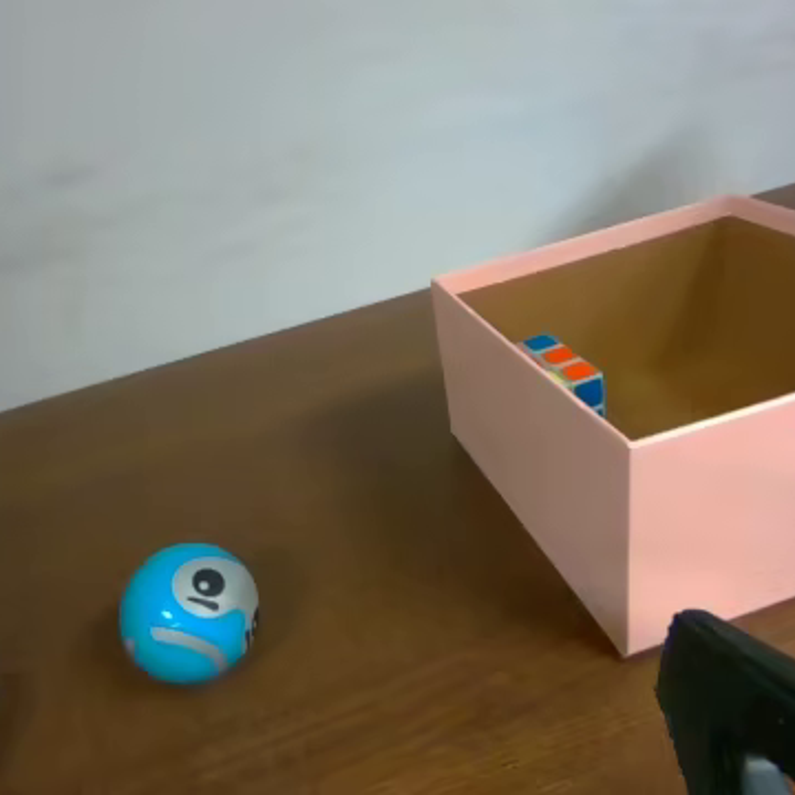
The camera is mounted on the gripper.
Tell me how wide the blue ball at pixel (188,597) is. Use cm. Tell me briefly.
Answer:
Roughly 5.6 cm.
